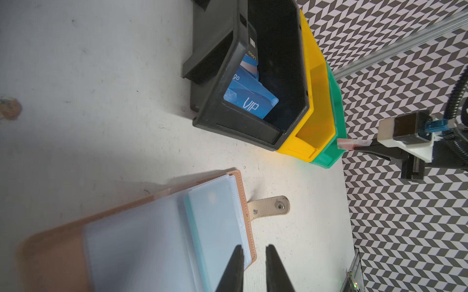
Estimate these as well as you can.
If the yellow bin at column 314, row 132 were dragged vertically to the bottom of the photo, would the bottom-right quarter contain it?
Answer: yes
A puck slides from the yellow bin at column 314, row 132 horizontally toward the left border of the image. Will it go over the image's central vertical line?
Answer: yes
